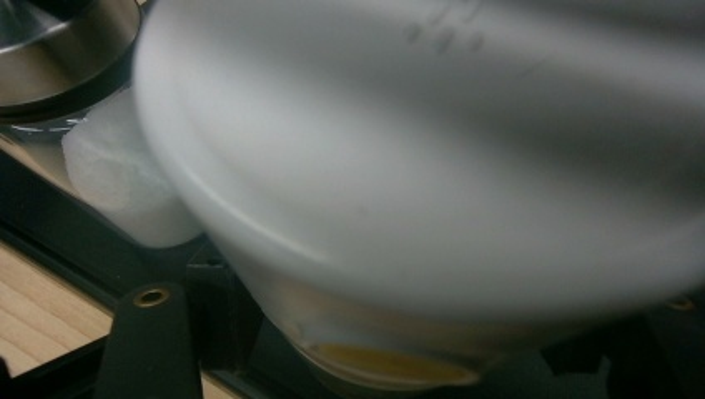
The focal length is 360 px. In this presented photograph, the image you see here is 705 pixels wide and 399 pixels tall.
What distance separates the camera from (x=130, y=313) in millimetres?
62

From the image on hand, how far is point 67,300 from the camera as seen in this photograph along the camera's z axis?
0.163m

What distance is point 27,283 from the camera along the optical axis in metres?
0.166

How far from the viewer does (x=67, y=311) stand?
0.161m

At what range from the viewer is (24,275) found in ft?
0.550

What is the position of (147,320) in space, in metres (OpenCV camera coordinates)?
(-0.034, 0.020, 0.060)

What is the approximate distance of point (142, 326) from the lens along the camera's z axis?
59 millimetres

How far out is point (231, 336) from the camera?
2.84 inches

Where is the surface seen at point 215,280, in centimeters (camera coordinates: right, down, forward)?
(-2.7, 1.6, 7.1)

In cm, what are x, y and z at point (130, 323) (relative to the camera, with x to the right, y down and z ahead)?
(-3.7, 2.1, 5.9)

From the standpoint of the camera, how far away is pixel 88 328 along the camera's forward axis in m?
0.157

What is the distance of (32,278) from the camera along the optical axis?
0.548 feet
